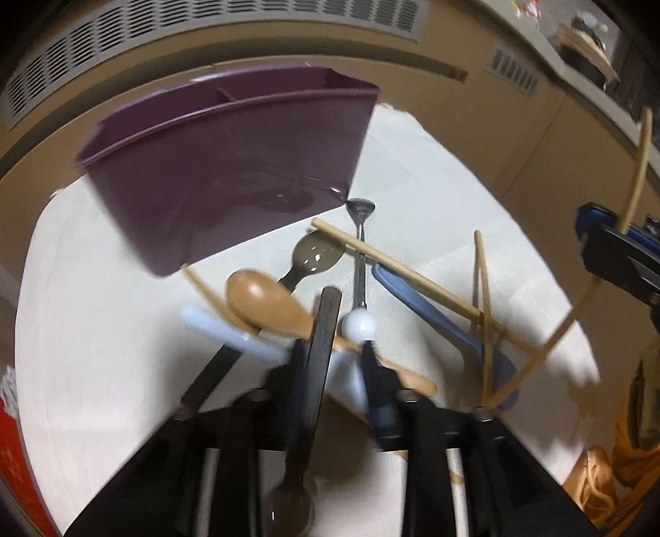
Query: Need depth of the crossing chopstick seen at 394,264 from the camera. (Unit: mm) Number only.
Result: 181
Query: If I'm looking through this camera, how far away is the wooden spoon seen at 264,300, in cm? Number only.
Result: 14.7
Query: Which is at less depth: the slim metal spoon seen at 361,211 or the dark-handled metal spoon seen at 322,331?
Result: dark-handled metal spoon
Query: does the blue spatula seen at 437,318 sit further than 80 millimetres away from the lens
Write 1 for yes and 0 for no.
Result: 1
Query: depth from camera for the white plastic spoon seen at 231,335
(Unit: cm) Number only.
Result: 14.7
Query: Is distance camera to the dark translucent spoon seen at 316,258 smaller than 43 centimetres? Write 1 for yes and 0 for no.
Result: 1
